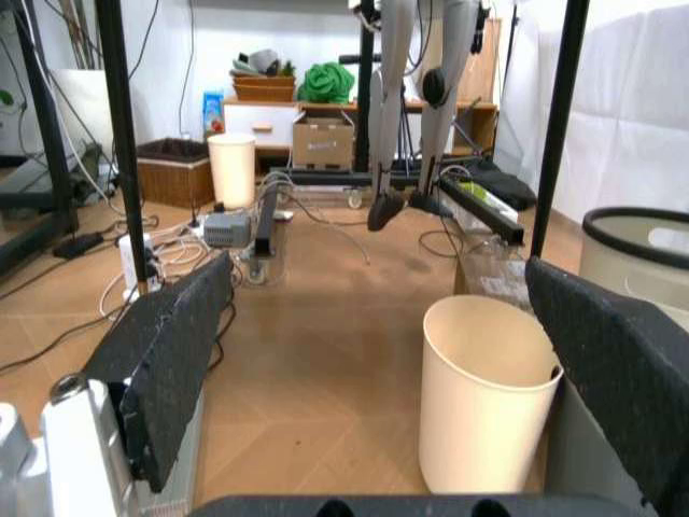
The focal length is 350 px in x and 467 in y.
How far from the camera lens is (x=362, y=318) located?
110.5 cm

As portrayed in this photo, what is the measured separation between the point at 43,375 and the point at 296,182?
4.012ft

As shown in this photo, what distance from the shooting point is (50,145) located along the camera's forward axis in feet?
4.627

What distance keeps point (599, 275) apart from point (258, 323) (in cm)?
86.0

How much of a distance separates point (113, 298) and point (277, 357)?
1.985 feet

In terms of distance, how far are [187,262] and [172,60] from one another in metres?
1.480

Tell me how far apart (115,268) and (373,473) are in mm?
1116

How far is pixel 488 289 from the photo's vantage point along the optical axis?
81.9 cm

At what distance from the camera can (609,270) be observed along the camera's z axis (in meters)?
0.438

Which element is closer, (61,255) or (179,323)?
(179,323)

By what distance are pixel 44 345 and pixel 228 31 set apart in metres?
1.887

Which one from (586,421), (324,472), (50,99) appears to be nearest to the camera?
(586,421)

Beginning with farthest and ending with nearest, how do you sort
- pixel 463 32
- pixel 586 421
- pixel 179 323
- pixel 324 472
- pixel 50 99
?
pixel 50 99 → pixel 463 32 → pixel 324 472 → pixel 586 421 → pixel 179 323

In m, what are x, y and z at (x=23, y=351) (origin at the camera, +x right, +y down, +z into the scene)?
(-0.848, 0.190, 0.911)

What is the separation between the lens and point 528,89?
6.651 feet

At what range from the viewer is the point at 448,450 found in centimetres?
57.2

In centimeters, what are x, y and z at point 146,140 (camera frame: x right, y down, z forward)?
(-136.1, -60.5, 240.6)

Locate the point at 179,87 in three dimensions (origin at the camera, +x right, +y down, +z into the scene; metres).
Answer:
(-1.110, -0.860, 2.354)

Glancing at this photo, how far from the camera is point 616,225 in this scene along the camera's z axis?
1.781 feet

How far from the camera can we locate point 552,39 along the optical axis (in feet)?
5.913

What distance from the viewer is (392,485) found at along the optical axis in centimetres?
67.1

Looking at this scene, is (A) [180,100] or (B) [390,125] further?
(A) [180,100]

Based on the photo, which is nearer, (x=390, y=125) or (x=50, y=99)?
(x=390, y=125)
